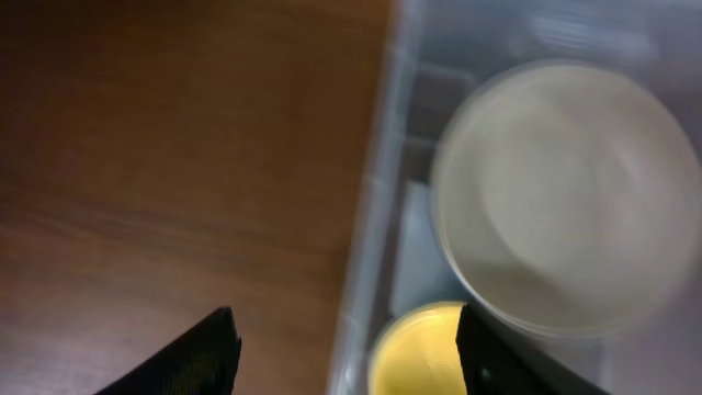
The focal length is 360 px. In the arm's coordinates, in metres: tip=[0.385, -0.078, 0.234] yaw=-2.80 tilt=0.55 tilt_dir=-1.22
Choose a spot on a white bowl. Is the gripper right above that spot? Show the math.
White bowl: pixel (566, 175)
Going straight down, the gripper lands at: (350, 259)
Offset right in the picture: about 0.190 m
Offset up in the picture: about 0.079 m
Picture right, in the arm's axes = (cos(yaw), sin(yaw)) = (cos(-2.80), sin(-2.80)) = (-0.942, -0.335)
Picture up, in the arm's axes = (-sin(yaw), cos(yaw)) = (0.335, -0.942)
Move = offset right * picture right + offset up * picture up = 0.190 * (-0.942, -0.335) + 0.079 * (0.335, -0.942) = (-0.153, -0.138) m
Goal = tip + move = (0.385, -0.078) + (-0.153, -0.138) = (0.232, -0.216) m
Distance to move = sqrt((-0.153)^2 + (-0.138)^2) = 0.206 m
Lined up (within 0.02 m)? 0.206 >= 0.02, so no
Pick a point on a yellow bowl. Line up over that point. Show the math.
Yellow bowl: pixel (415, 361)
Going straight down, the gripper lands at: (350, 259)
Offset right in the picture: about 0.059 m
Offset up in the picture: about -0.090 m
Picture right, in the arm's axes = (cos(yaw), sin(yaw)) = (cos(-2.80), sin(-2.80)) = (-0.942, -0.335)
Picture up, in the arm's axes = (-sin(yaw), cos(yaw)) = (0.335, -0.942)
Move = offset right * picture right + offset up * picture up = 0.059 * (-0.942, -0.335) + (-0.090) * (0.335, -0.942) = (-0.086, 0.065) m
Goal = tip + move = (0.385, -0.078) + (-0.086, 0.065) = (0.299, -0.013) m
Distance to move = sqrt((-0.086)^2 + 0.065^2) = 0.108 m
Lined up before moving (within 0.02 m)? 0.108 >= 0.02, so no
